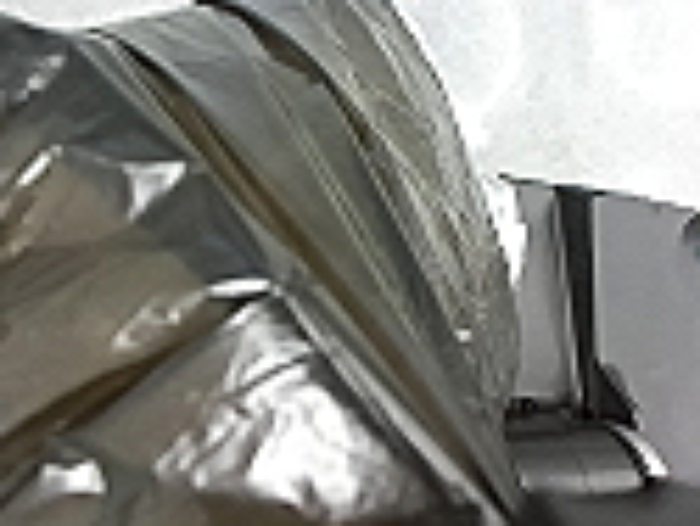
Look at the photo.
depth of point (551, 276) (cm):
55
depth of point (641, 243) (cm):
55
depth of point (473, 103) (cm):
83
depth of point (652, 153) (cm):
90
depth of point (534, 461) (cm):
42
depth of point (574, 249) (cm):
55
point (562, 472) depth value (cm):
41
